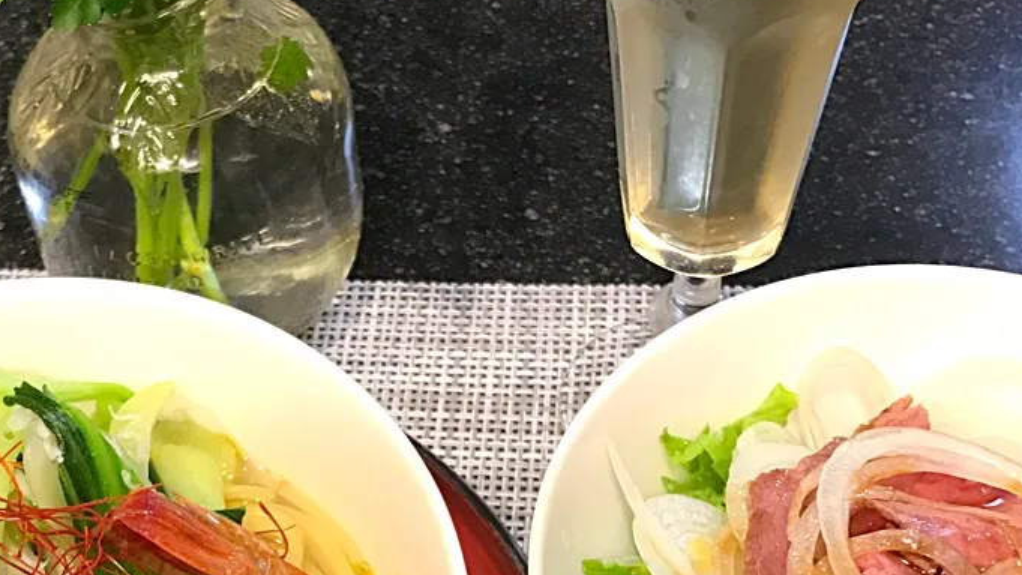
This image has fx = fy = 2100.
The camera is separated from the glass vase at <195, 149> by 54.6 cm.
